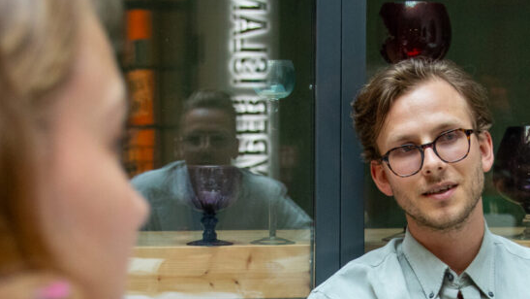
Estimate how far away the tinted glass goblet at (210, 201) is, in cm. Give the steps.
Endpoints: (213, 164), (213, 246)
Real span ≈ 19.8 cm
Apparent span = 246 - 164 = 82 px
Focal length ≈ 860 px
Depth = focal length * real span / apparent span = 860 * 19.8 / 82 = 207.7 cm
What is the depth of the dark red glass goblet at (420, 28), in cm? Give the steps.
Endpoints: (385, 32), (452, 32)
Real span ≈ 15.7 cm
Apparent span = 452 - 385 = 67 px
Depth = focal length * real span / apparent span = 860 * 15.7 / 67 = 201.5 cm
